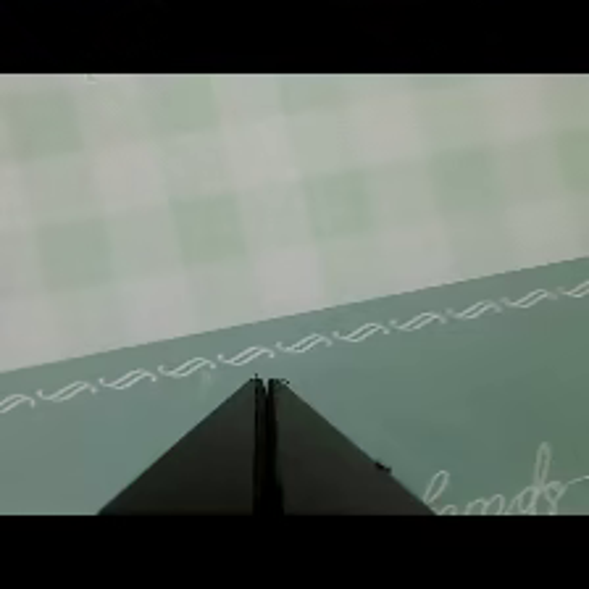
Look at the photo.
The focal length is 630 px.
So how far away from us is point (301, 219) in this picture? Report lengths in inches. Approx. 14.4 inches
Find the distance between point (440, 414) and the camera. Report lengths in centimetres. Approx. 37.4 centimetres
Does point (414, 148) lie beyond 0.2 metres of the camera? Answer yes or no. Yes
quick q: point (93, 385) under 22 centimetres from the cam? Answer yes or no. No
